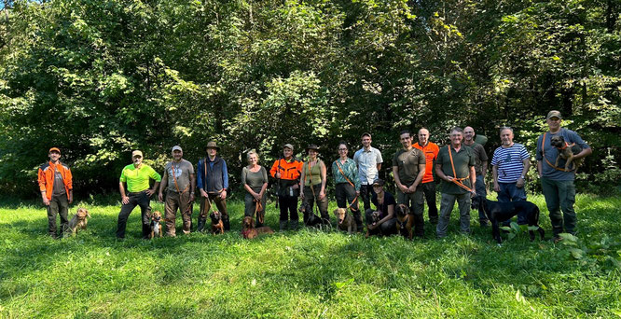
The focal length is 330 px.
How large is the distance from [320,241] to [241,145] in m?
6.89

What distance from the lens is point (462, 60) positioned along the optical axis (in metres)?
11.2

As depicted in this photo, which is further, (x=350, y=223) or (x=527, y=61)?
(x=527, y=61)

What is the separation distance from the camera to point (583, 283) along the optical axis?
3.11 metres

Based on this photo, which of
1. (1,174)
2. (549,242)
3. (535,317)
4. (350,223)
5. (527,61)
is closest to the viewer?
(535,317)

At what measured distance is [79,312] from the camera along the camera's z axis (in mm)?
3340

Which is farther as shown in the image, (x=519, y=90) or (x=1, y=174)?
(x=1, y=174)

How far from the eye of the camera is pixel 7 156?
48.9 feet

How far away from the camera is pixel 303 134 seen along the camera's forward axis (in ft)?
36.7

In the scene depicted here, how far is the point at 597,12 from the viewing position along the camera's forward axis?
10602mm

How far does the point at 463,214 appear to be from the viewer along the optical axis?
5332mm

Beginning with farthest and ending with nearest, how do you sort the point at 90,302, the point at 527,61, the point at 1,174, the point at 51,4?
the point at 1,174, the point at 51,4, the point at 527,61, the point at 90,302

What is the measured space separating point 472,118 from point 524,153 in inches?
243

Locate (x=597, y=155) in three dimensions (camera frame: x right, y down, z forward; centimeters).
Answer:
(941, -14, 1089)

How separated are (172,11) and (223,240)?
993 centimetres

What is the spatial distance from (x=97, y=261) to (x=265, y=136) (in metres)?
6.79

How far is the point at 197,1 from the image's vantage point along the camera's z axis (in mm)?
10703

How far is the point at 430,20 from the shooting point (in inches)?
359

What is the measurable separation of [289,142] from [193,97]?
3499mm

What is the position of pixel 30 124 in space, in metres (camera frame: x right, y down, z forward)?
(-11.89, -1.48, 14.08)

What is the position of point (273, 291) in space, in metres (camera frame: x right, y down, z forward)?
(-0.40, 1.43, 3.59)

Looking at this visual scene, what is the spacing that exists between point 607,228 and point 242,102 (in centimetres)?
890
